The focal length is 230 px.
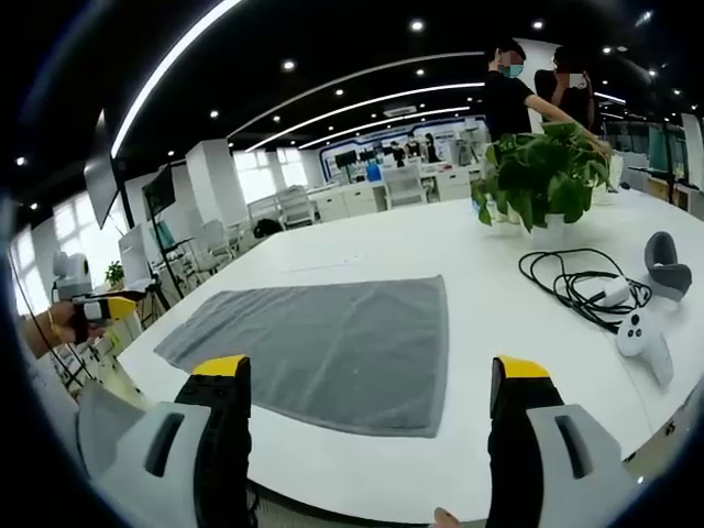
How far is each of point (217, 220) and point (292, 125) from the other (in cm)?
327.6

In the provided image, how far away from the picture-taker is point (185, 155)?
3721 mm

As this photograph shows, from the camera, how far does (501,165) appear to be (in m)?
0.462

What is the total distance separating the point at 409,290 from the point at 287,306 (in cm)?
27.8

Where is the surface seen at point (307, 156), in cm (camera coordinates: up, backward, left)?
(286.5, -612.5, 162.8)

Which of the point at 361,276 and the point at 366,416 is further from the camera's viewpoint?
the point at 361,276

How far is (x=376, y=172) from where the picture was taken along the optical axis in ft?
11.420

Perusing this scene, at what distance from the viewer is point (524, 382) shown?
0.070 meters

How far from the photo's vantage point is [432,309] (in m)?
0.384

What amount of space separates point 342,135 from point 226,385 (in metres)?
6.767

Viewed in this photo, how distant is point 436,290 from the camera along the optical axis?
17.03 inches

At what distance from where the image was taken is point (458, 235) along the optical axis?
0.658m

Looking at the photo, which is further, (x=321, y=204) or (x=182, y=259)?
(x=321, y=204)

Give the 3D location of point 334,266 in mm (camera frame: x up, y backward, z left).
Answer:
(-29, -665, 84)

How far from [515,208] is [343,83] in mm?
4547

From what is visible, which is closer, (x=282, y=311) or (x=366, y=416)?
(x=366, y=416)

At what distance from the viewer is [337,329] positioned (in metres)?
0.395

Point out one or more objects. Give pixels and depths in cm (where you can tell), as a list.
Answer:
- black cable (572, 288)
- potted plant (545, 177): 35.4 cm
- towel (330, 348): 35.5 cm
